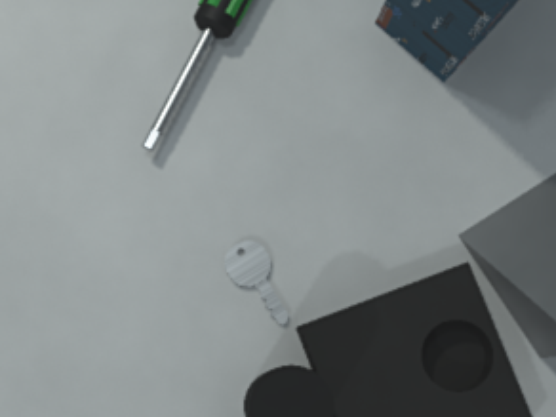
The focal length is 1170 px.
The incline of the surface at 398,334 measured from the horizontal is 0°.
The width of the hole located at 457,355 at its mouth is 3.6 cm.
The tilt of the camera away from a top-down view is 10°.
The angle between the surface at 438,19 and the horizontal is 90°.
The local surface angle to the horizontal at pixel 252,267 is 0°.
